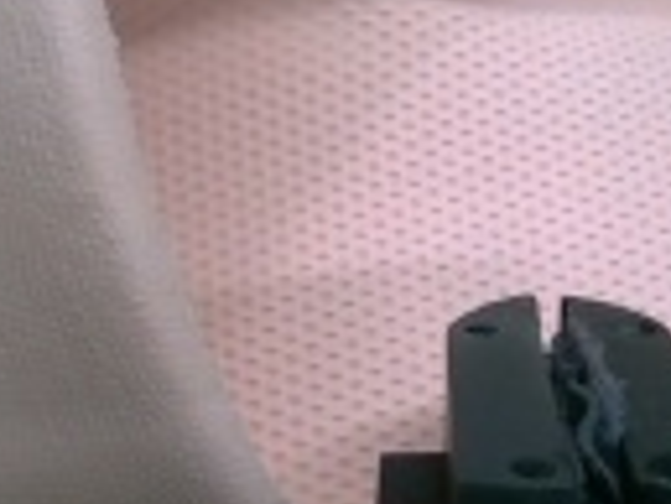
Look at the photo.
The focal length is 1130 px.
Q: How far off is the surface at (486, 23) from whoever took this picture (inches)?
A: ~5.1 in.
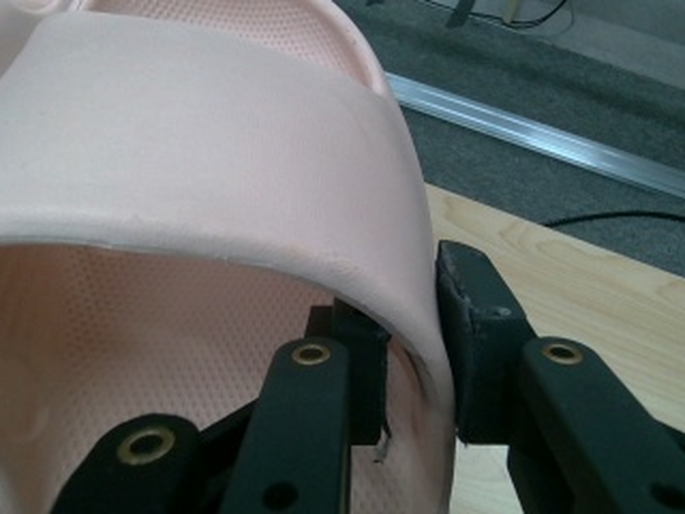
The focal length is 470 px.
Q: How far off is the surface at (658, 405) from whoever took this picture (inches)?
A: ~11.8 in.
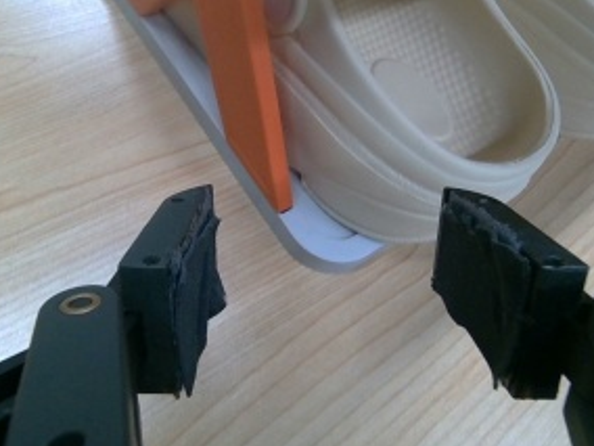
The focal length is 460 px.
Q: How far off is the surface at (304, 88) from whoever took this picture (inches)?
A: ~6.0 in.
